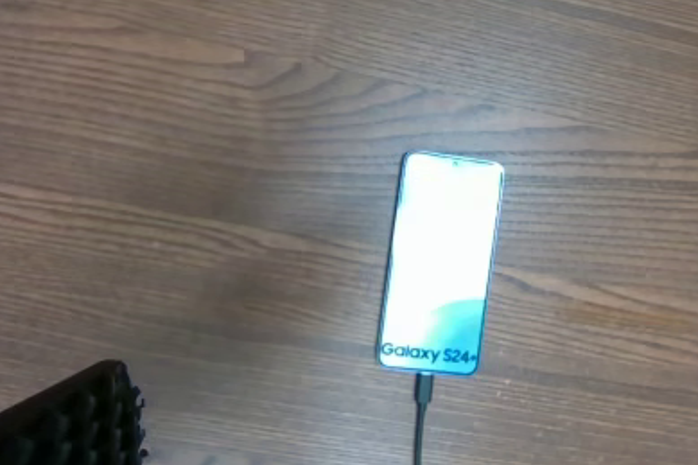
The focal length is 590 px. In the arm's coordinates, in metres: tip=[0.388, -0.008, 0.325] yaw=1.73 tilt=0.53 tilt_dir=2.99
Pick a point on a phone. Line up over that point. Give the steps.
Phone: pixel (442, 252)
Going straight down, the gripper lands at: (333, 256)
Gap right in the picture ~ 0.078 m
Gap up in the picture ~ 0.004 m
Picture right, in the arm's axes = (cos(yaw), sin(yaw)) = (cos(1.73), sin(1.73)) = (-0.159, 0.987)
Picture up, in the arm's axes = (-sin(yaw), cos(yaw)) = (-0.987, -0.159)
Move = gap right * picture right + gap up * picture up = 0.078 * (-0.159, 0.987) + 0.004 * (-0.987, -0.159) = (-0.016, 0.076) m
Goal = tip + move = (0.388, -0.008) + (-0.016, 0.076) = (0.372, 0.068) m
Distance to move = sqrt((-0.016)**2 + 0.076**2) = 0.078 m
Already lined up (within 0.02 m)? 0.078 >= 0.02, so no
